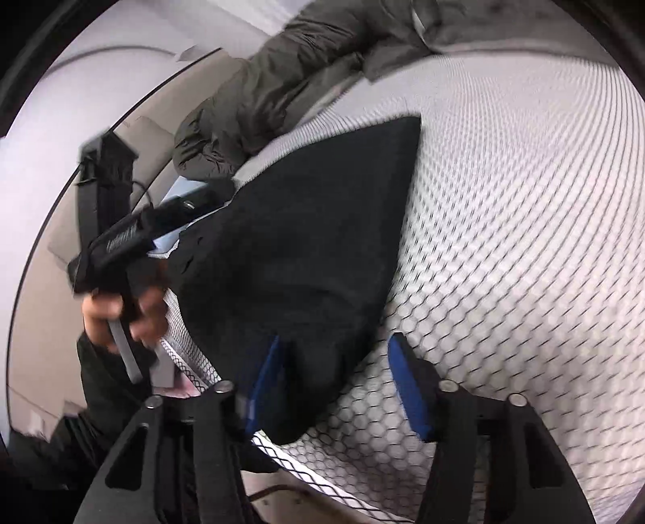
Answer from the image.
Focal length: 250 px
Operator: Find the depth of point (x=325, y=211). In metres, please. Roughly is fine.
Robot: 0.18 m
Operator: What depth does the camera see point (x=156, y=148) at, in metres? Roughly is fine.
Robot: 0.92 m
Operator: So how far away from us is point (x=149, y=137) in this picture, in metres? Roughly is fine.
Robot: 0.88 m
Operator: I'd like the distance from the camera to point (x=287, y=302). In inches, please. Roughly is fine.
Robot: 6 in
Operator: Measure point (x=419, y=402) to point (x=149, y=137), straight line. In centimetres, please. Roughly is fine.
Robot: 144 cm
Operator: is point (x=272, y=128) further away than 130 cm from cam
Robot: No
